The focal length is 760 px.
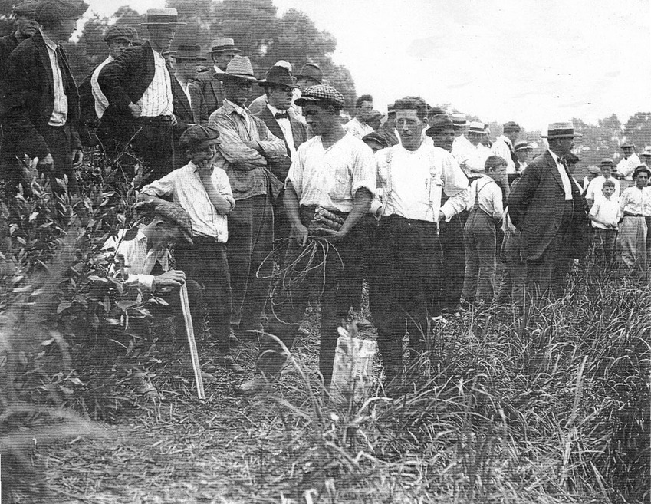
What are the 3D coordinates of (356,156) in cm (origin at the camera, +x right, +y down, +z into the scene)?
(18, -56, 438)

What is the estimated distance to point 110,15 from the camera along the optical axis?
4199mm

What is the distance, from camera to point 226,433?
3.85 metres

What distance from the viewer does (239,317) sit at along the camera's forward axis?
4.97 meters

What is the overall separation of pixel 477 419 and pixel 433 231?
4.21 feet

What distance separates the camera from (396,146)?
4.91m

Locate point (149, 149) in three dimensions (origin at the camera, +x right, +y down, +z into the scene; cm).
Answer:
(-110, -64, 473)

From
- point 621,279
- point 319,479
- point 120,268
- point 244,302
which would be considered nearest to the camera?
point 319,479

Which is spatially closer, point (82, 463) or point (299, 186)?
point (82, 463)

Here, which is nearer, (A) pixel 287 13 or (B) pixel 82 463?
(B) pixel 82 463

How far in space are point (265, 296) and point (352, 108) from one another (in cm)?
148

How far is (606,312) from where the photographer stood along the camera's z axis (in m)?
5.55

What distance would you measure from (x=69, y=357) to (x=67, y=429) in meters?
0.34

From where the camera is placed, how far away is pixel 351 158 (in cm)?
438

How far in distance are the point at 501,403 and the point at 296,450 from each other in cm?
140

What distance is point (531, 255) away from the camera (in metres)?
6.21

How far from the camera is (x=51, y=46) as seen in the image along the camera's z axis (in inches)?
170

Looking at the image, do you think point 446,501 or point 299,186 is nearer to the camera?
point 446,501

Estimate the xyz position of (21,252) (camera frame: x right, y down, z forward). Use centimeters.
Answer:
(-141, 0, 351)

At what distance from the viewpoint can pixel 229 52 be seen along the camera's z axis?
513cm

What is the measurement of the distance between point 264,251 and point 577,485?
2.40m

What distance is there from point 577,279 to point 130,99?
395cm

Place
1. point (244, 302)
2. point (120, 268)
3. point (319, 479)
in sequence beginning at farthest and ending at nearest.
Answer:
point (244, 302) → point (120, 268) → point (319, 479)
